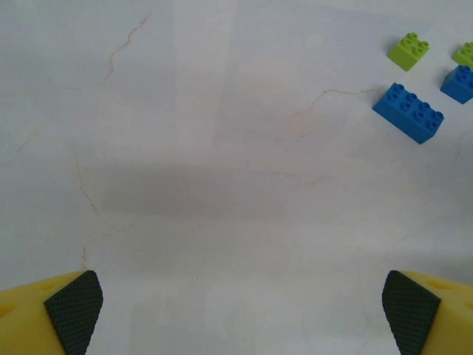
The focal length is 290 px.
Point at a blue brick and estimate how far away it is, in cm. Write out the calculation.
Pixel: (400, 106)
Edges: (384, 94), (435, 132)
Span in pixels = √((435 - 384)² + (132 - 94)²) = 64 px
Physical span ≈ 6.3 cm
Distance from the camera = focal length · physical span / span in pixels = 290 · 6.3 / 64 = 28.5 cm
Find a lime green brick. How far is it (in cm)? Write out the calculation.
Pixel: (409, 49)
Edges: (396, 63), (419, 40)
Span in pixels = √((419 - 396)² + (63 - 40)²) = 33 px
Physical span ≈ 3.7 cm
Distance from the camera = focal length · physical span / span in pixels = 290 · 3.7 / 33 = 32.5 cm
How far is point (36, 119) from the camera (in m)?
0.25
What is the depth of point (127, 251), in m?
0.22
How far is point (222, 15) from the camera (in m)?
0.33
